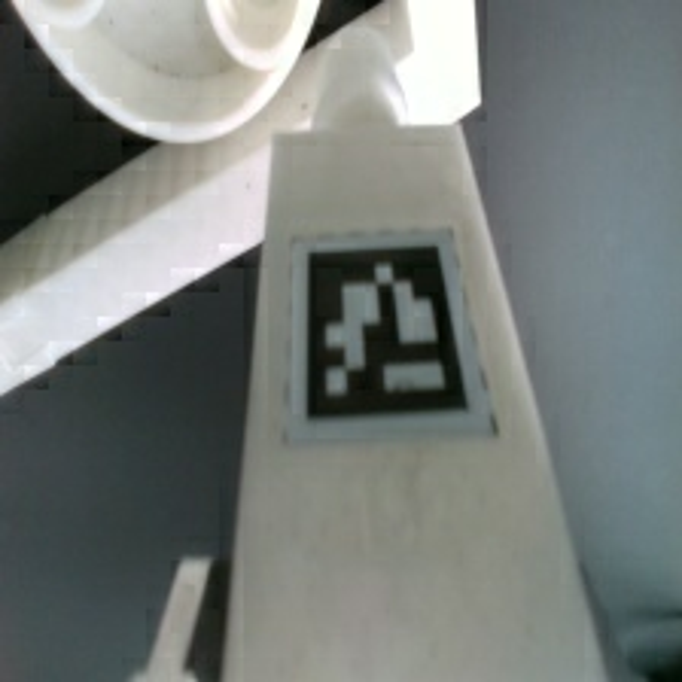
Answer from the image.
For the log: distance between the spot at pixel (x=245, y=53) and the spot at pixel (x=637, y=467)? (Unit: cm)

~29.2 centimeters

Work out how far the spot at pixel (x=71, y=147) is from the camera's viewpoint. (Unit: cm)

~18.9 centimeters

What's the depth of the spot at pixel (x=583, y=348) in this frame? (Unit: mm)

~265 millimeters

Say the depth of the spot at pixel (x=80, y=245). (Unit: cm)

~17.7 centimeters

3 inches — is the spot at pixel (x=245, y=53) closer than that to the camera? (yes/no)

No

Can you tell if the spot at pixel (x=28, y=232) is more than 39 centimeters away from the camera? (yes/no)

No

